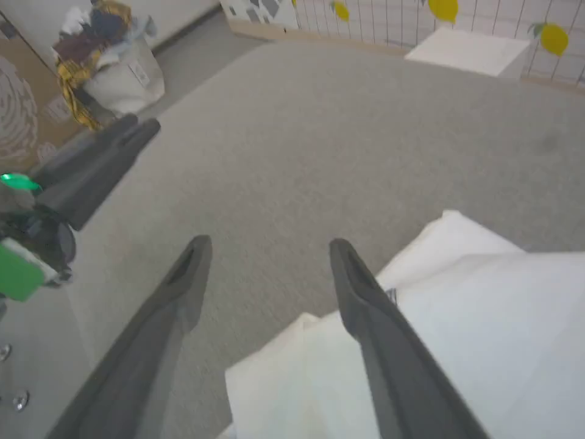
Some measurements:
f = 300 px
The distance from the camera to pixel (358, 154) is 29 centimetres.
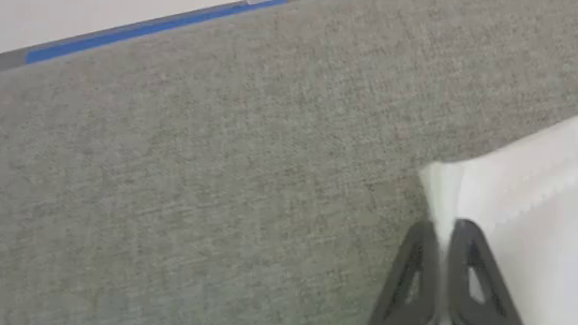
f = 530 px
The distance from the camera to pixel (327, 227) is 11 centimetres.
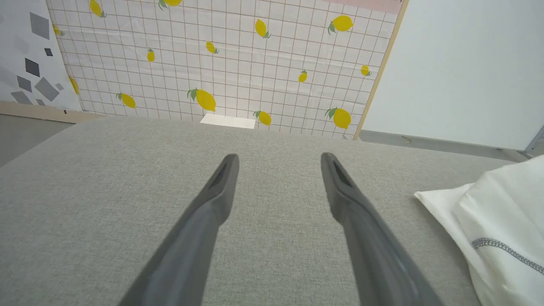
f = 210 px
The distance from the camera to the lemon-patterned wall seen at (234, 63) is 79 centimetres.
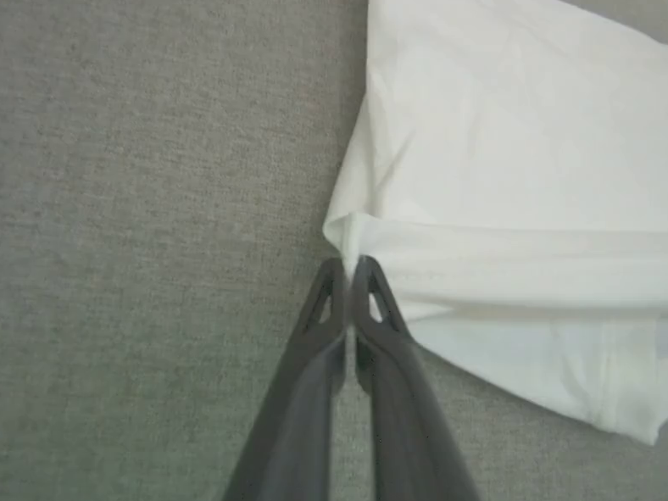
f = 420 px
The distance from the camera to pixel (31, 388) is 11 centimetres.
